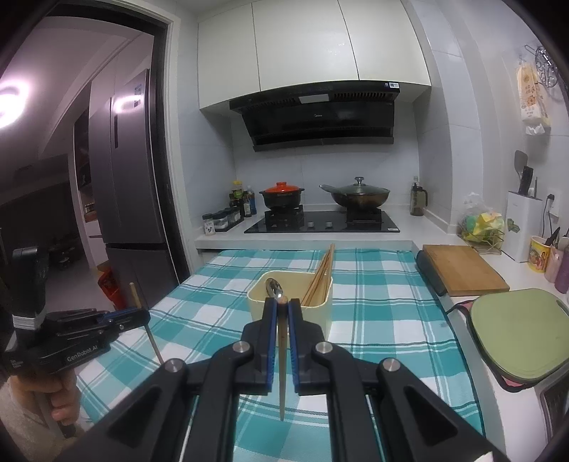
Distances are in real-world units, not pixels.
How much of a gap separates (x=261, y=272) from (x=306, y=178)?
2.730ft

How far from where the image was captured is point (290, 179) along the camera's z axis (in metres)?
1.410

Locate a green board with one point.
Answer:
(515,331)

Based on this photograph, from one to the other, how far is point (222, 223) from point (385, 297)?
35.45 inches

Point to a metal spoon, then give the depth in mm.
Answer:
(274, 287), 513 mm

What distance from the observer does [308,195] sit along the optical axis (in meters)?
1.418

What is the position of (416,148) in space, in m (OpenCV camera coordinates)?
(0.862, -0.618, 1.095)

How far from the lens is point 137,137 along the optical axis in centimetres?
90.3

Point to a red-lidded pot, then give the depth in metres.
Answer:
[283, 197], 1.123 metres

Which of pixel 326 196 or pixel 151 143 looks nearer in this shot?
pixel 151 143

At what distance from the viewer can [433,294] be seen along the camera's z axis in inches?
20.42

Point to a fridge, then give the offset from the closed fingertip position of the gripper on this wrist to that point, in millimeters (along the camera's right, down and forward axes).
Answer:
[128,185], offset (-907, -396, 905)

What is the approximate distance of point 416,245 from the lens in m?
0.716

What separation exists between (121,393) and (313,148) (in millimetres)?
1480

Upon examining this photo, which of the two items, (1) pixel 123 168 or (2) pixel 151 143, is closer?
(2) pixel 151 143

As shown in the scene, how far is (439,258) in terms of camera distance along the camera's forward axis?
0.549 meters

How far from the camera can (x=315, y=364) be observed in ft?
0.238

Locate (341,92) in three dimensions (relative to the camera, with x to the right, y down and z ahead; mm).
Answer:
(291, -739, 832)

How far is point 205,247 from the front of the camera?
1.065m

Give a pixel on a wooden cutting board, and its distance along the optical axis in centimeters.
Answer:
(462, 268), 46.8 centimeters

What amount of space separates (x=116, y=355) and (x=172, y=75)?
1.195 metres

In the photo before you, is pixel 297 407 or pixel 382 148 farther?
pixel 382 148

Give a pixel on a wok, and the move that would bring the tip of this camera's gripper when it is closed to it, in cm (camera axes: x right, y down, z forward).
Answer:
[359, 197], offset (36.5, -26.1, 83.2)
